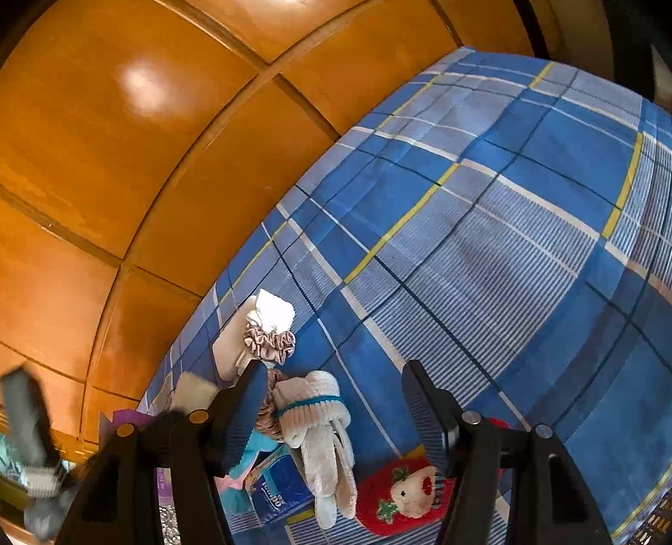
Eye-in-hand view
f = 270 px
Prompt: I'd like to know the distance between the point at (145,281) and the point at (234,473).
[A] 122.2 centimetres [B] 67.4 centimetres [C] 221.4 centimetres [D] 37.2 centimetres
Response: D

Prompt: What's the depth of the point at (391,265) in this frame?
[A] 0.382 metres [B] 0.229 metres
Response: B

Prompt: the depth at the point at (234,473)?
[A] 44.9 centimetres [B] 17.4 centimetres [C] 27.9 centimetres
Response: B

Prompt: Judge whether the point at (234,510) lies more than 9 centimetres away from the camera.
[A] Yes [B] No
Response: A

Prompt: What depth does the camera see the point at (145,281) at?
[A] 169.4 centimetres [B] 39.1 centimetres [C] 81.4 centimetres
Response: B

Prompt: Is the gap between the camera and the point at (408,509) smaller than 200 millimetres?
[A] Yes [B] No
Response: A

